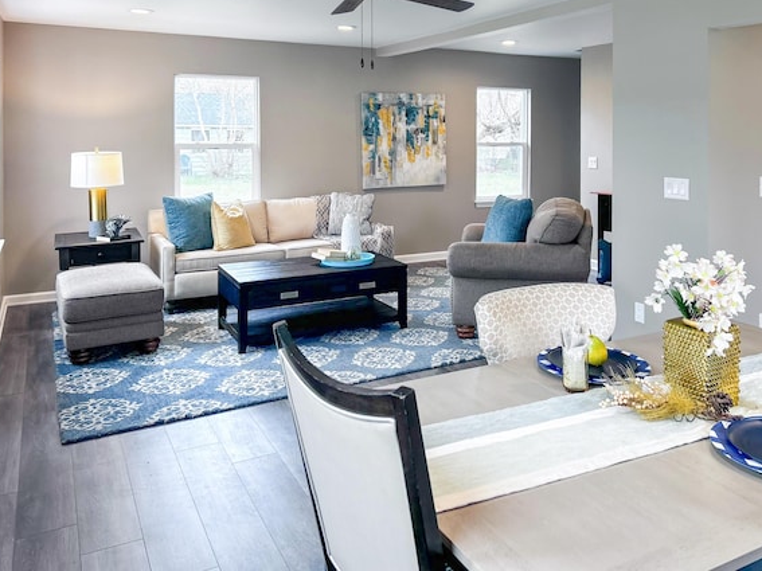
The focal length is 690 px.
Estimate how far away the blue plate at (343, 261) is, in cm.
507.4
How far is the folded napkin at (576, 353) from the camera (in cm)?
177.1
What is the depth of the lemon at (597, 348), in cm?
189.6
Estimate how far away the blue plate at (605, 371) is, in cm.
191.1
